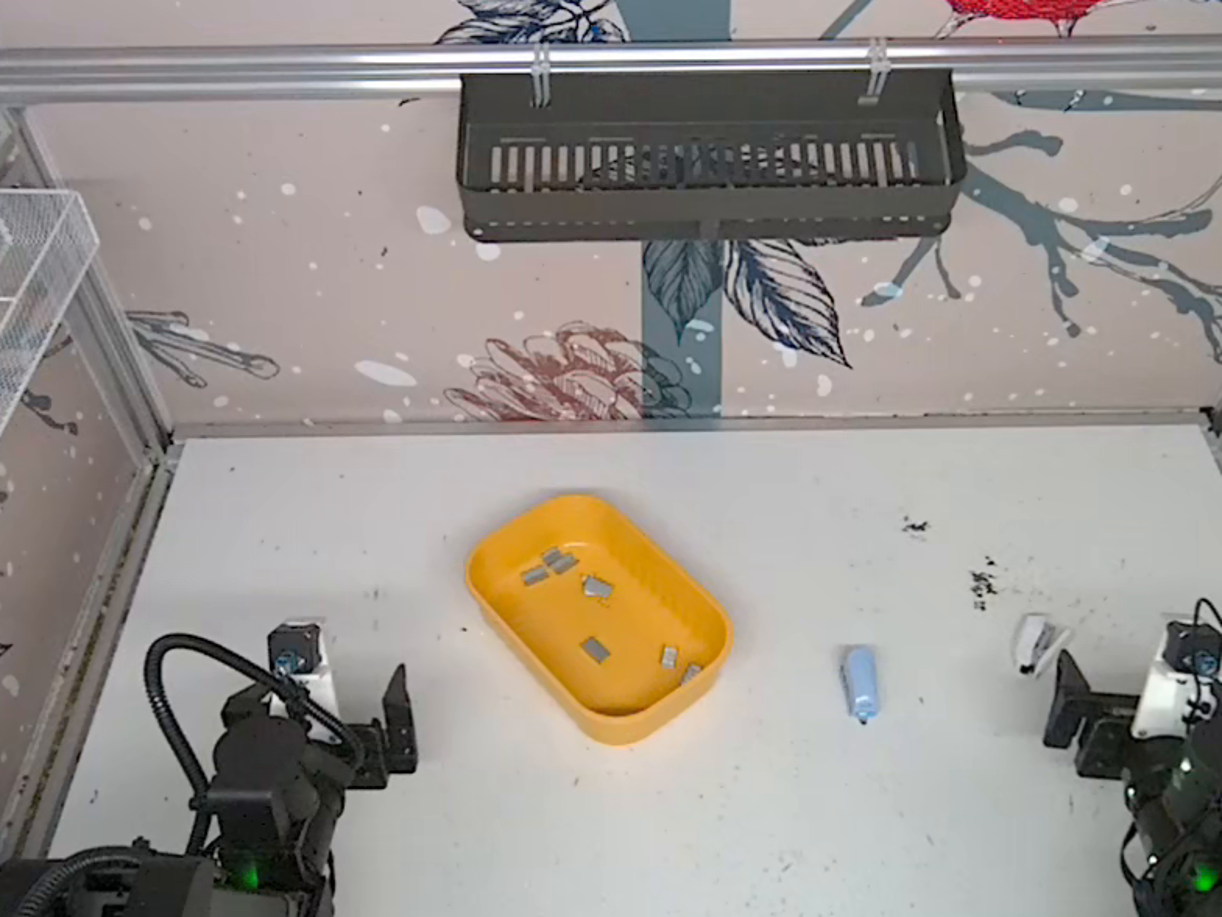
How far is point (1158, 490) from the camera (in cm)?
118.1
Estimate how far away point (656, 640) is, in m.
1.057
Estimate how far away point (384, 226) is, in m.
1.100
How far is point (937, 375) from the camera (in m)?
1.237
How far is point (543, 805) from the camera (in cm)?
95.5
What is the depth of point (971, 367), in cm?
123.6
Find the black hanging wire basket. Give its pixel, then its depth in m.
(624, 159), 1.075 m
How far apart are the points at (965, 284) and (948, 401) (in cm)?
15.0
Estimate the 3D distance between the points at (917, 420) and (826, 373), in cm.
12.4
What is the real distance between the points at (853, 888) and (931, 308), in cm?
59.4
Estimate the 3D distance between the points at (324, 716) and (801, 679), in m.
0.438
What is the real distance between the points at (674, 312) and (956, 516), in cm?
35.7
